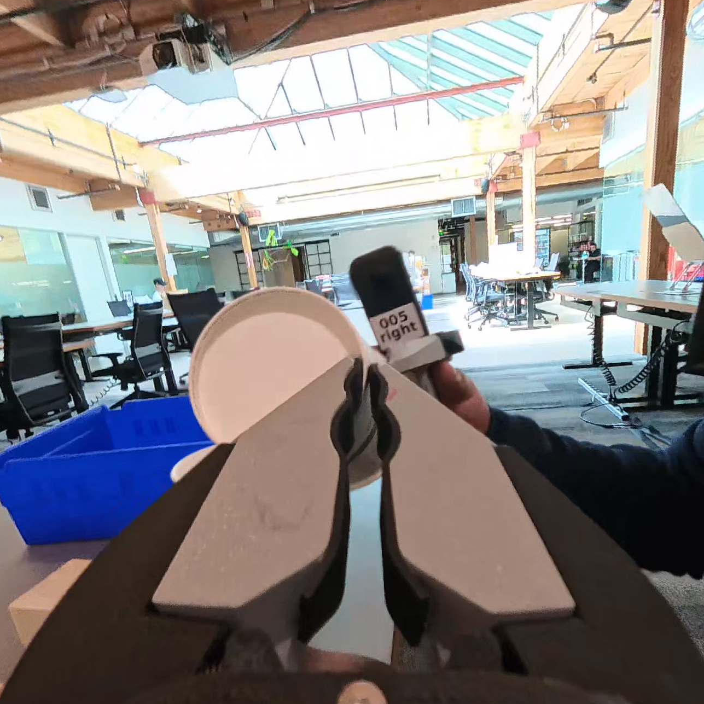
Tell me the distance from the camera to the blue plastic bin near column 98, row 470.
Somewhere near 0.43 m.
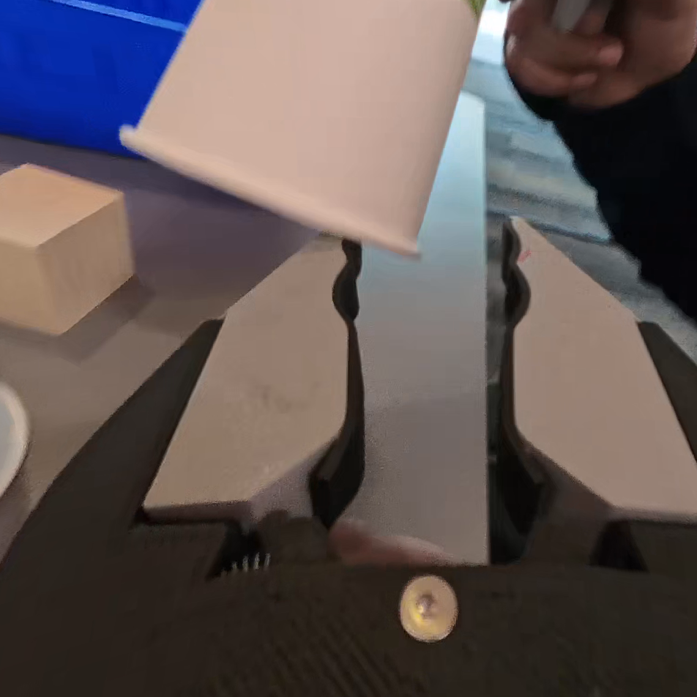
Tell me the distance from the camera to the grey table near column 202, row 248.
Somewhere near 0.31 m.
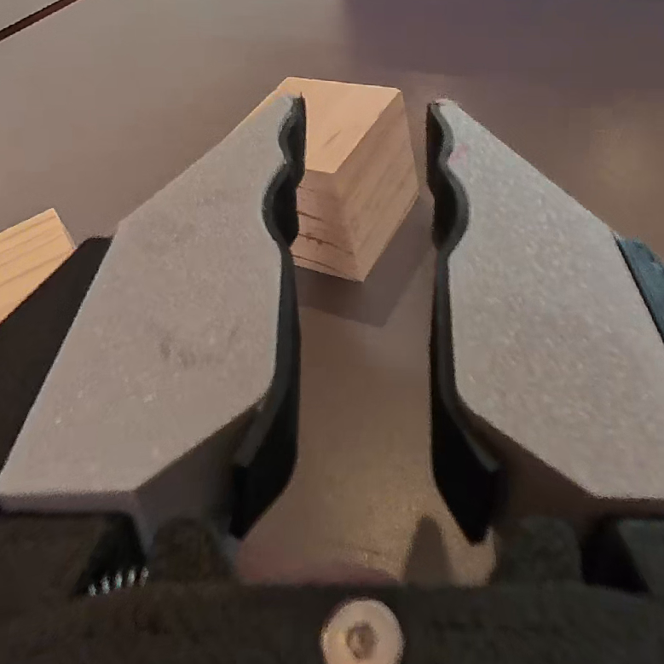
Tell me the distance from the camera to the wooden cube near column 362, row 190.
Somewhere near 0.23 m.
